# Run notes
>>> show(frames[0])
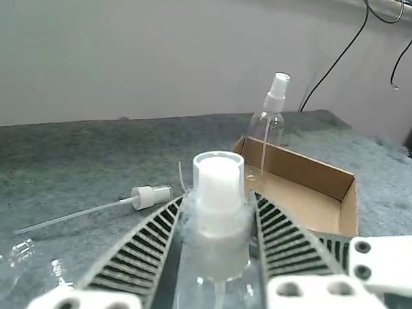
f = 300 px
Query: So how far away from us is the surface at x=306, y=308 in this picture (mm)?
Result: About 66 millimetres
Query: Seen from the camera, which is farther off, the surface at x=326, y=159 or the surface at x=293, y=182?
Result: The surface at x=326, y=159
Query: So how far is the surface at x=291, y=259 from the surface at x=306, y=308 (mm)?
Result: About 19 millimetres
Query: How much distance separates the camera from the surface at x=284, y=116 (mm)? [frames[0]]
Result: About 632 millimetres
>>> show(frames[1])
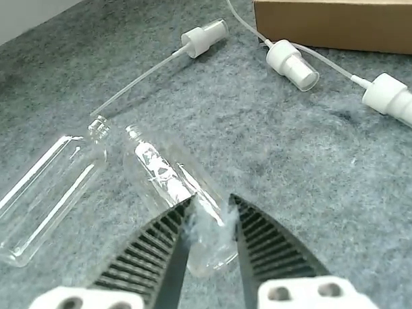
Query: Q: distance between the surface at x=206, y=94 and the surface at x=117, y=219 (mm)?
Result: About 124 millimetres
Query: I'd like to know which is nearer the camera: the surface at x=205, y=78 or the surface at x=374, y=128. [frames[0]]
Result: The surface at x=205, y=78
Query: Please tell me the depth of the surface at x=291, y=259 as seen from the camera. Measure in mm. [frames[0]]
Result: About 84 millimetres
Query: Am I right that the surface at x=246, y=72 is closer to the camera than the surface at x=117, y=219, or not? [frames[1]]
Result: No
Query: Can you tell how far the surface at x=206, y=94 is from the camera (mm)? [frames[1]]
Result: About 259 millimetres
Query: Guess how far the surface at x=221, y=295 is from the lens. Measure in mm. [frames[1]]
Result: About 170 millimetres
